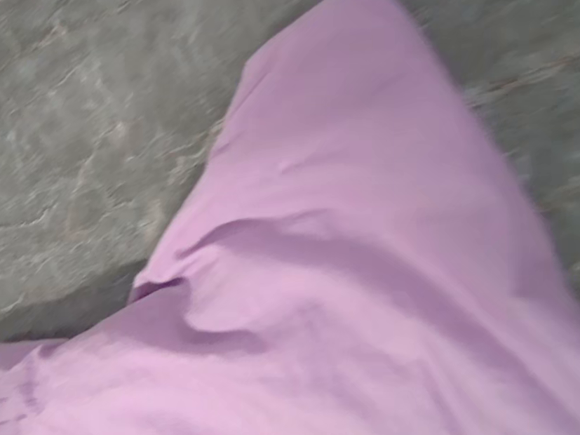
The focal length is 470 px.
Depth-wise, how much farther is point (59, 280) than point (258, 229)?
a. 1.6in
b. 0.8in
a. 1.6in

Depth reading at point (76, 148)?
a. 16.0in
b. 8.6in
b. 8.6in

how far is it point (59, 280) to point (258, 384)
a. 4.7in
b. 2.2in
a. 4.7in

